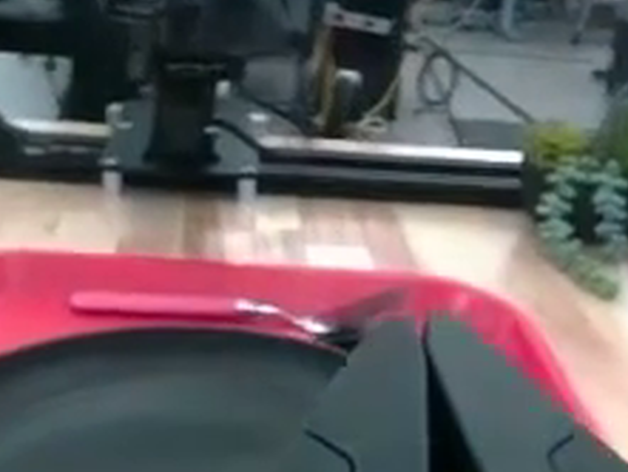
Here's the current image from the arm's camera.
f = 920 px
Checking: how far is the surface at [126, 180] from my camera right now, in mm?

Looks like 744 millimeters.

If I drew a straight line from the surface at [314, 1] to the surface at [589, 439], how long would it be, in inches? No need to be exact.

Straight line: 20 inches.

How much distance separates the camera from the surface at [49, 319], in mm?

Depth: 529 millimeters.

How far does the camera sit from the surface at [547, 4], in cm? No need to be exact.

Estimated at 516 centimeters.

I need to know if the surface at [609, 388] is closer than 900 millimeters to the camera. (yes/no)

yes

